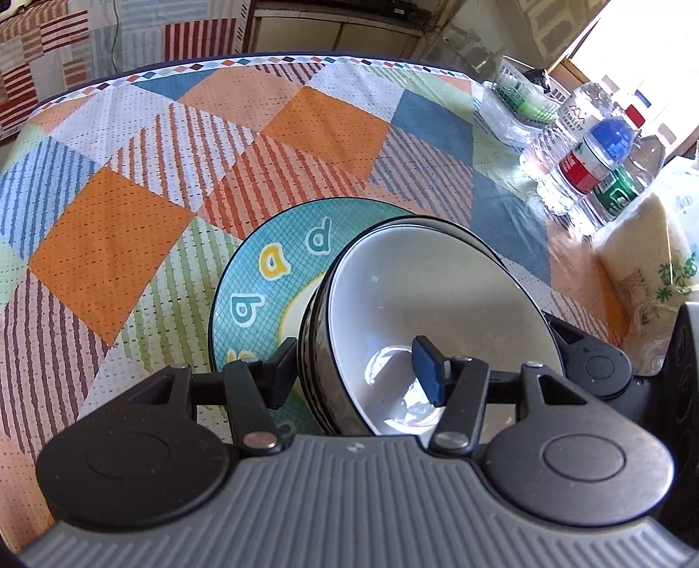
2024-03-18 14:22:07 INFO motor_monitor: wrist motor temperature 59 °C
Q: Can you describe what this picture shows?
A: A black gripper holds shiny white round dishware with a dark rim over a teal plate with letters on it, on a table with a colorful patchwork-patterned cloth.
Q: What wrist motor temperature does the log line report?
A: The log line reports a wrist motor temperature of 59 °C.
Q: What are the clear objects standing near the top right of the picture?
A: Plastic bottles
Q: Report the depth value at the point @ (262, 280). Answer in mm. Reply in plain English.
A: Roughly 204 millimeters.
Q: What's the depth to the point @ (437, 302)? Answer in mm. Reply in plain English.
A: Roughly 147 millimeters.
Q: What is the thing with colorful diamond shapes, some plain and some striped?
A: A patchwork-patterned tablecloth
